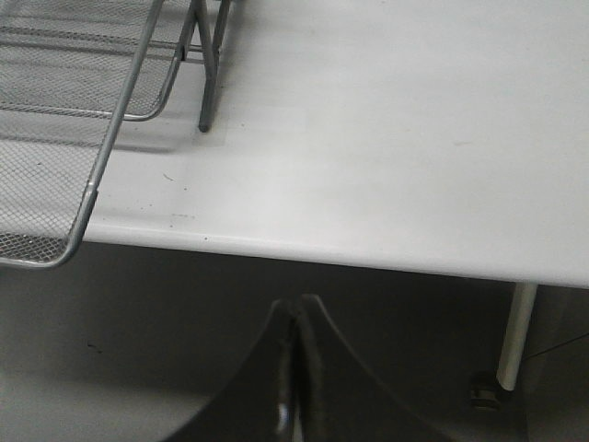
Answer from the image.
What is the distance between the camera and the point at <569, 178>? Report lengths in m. 0.407 m
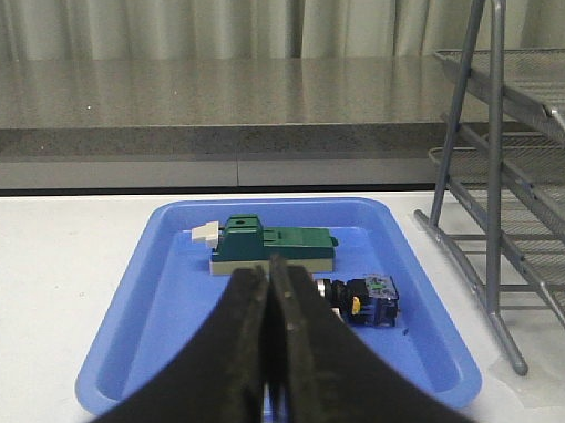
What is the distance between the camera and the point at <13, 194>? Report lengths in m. 0.731 m
